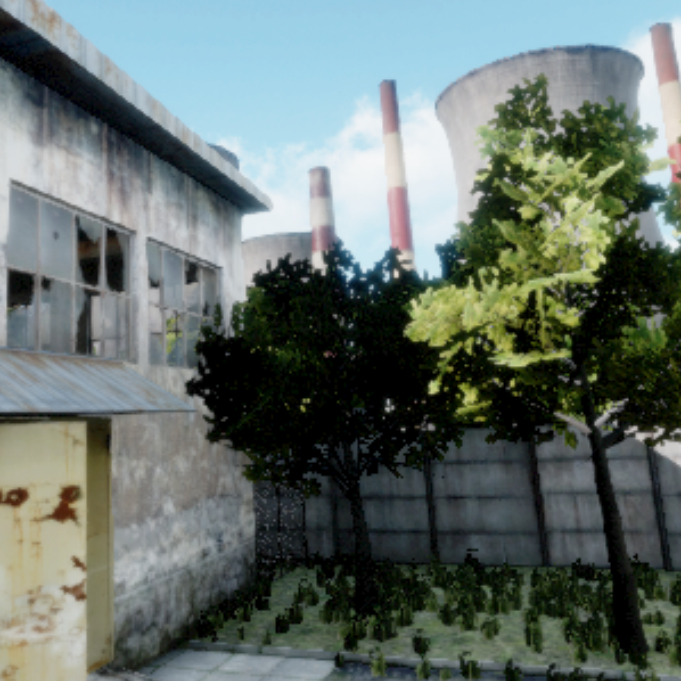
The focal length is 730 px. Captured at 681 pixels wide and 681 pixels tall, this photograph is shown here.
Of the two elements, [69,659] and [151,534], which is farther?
[151,534]

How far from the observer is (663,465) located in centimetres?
2044

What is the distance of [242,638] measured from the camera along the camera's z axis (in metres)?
14.8

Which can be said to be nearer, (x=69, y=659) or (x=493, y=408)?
(x=69, y=659)

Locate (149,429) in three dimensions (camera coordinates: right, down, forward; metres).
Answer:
(-3.76, 1.68, 13.95)

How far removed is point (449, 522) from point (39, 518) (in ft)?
50.7

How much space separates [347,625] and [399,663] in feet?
9.20

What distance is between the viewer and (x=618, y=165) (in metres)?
13.3

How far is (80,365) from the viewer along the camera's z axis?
37.1 ft

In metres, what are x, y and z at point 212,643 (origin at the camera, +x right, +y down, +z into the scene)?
(-2.49, 5.65, 14.08)

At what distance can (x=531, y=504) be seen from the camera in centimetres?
2115

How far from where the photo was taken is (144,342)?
552 inches

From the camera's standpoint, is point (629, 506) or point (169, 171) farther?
point (629, 506)

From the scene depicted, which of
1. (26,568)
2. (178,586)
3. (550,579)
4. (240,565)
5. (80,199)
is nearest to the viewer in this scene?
(26,568)

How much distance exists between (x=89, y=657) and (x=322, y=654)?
4.10 meters

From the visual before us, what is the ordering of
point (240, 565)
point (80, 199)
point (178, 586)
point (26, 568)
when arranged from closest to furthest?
point (26, 568)
point (80, 199)
point (178, 586)
point (240, 565)

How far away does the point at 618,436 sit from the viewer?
46.1 feet

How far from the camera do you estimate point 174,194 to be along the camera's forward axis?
1570 centimetres

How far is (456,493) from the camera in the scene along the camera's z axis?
21.7m

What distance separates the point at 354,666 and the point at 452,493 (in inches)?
358

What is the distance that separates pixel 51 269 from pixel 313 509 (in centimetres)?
1091

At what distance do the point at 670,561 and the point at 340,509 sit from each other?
28.4 ft

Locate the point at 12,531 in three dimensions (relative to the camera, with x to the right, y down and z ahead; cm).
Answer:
(-362, 208, 781)
